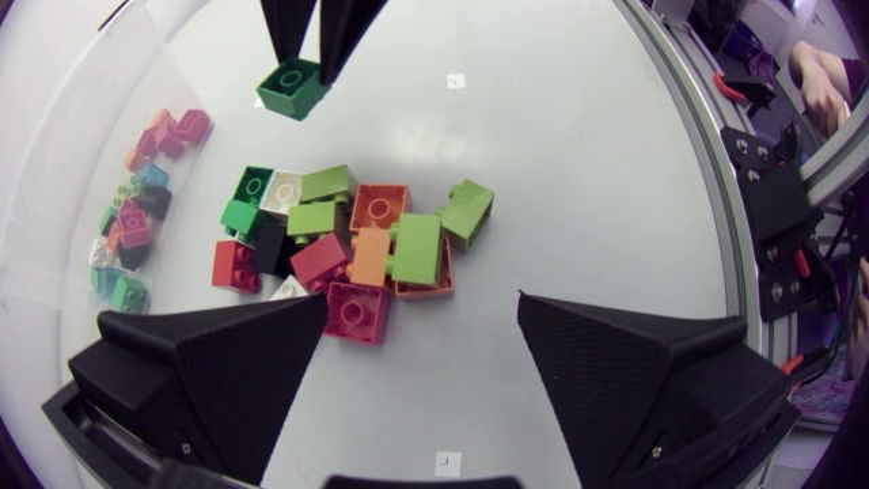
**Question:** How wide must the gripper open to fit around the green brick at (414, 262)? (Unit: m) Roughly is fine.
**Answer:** approximately 0.02 m

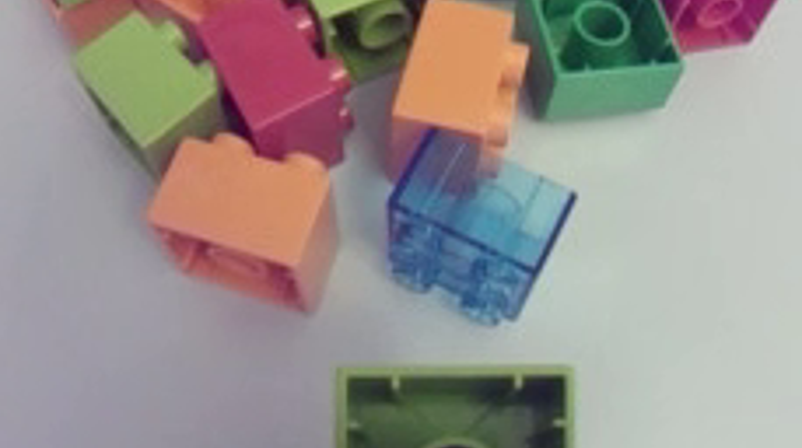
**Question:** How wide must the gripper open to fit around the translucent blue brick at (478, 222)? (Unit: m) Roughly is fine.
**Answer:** approximately 0.03 m

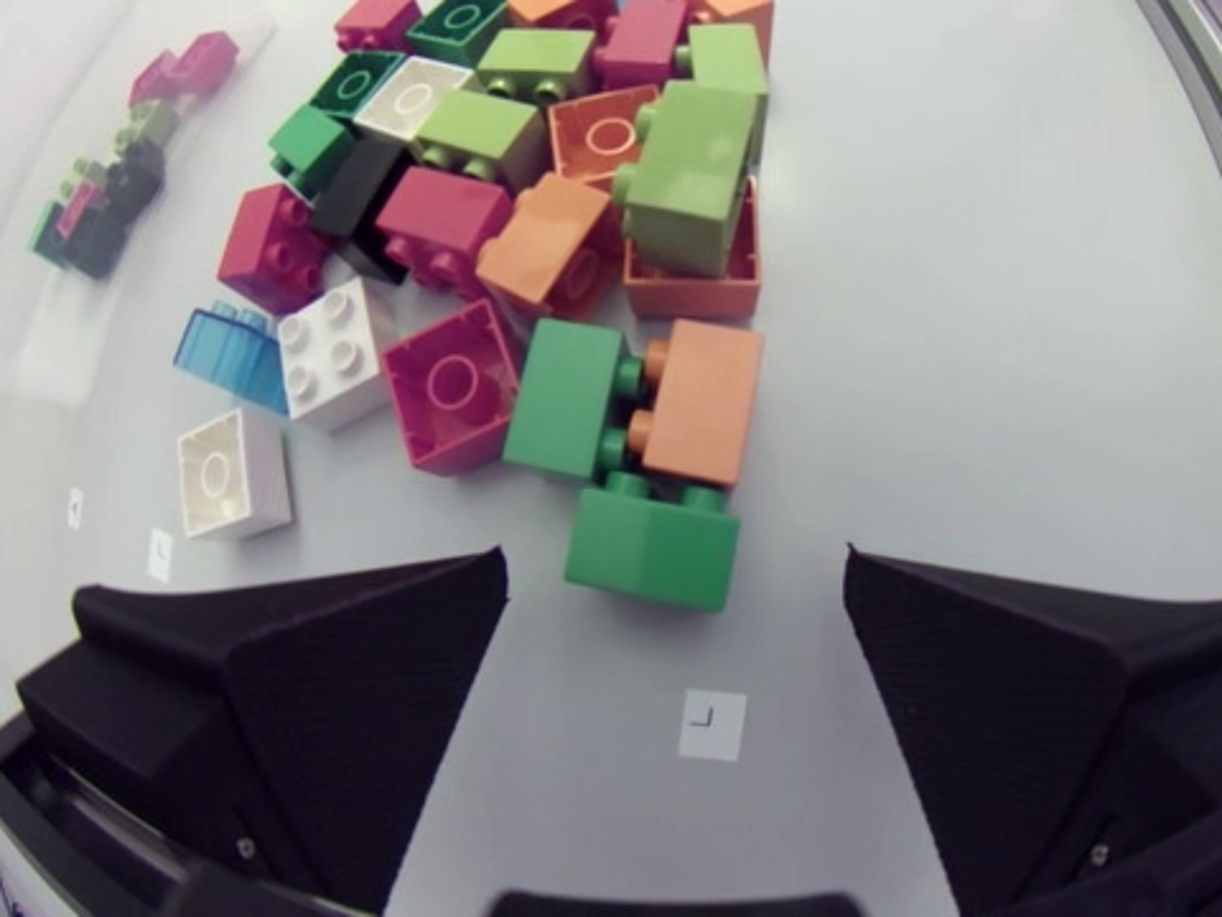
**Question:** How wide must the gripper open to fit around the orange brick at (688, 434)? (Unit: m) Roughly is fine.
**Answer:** approximately 0.02 m

